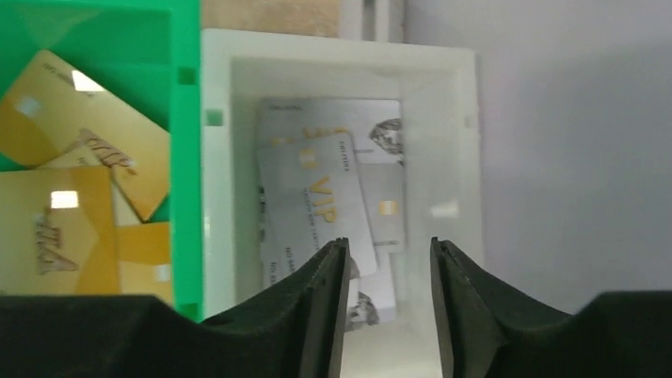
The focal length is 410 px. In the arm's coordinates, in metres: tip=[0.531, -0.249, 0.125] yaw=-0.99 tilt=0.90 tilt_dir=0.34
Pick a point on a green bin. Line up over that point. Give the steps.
Green bin: at (120, 28)
Spot straight below the gripper: (337, 237)
Offset right in the picture ≈ -0.105 m
Offset up in the picture ≈ 0.093 m
Picture right, in the arm's axes = (cos(yaw), sin(yaw)) = (cos(-0.99), sin(-0.99)) = (0.549, -0.836)
Picture up, in the arm's axes = (-sin(yaw), cos(yaw)) = (0.836, 0.549)
Move = offset right × picture right + offset up × picture up = -0.105 × (0.549, -0.836) + 0.093 × (0.836, 0.549) = (0.020, 0.139) m
New position = tip + move = (0.531, -0.249) + (0.020, 0.139) = (0.551, -0.110) m
Length of the move = √(0.020² + 0.139²) = 0.140 m
Lined up before moving (within 0.02 m)? 0.140 ≥ 0.02, so no
